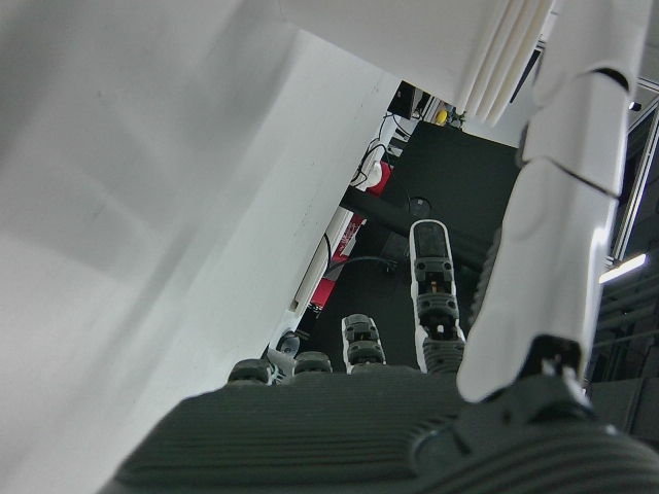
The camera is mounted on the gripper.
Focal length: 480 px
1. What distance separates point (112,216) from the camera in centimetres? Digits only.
19
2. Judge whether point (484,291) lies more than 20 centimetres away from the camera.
No
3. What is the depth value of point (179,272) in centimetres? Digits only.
26
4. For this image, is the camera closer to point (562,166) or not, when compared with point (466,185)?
Yes
